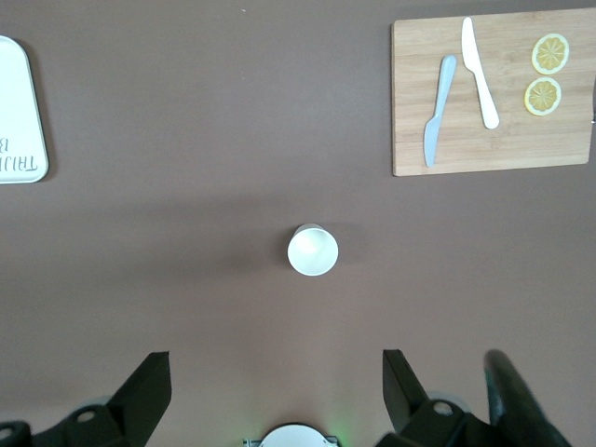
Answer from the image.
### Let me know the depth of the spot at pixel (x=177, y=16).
54.7 centimetres

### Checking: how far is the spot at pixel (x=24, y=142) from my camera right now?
57.5 centimetres

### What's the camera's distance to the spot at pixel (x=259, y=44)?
55.9 centimetres

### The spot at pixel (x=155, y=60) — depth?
56.0 centimetres

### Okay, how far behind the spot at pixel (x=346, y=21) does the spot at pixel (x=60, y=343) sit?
10.4 centimetres

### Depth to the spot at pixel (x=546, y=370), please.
70.7 centimetres

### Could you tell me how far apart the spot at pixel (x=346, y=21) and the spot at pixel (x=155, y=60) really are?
30.4 centimetres

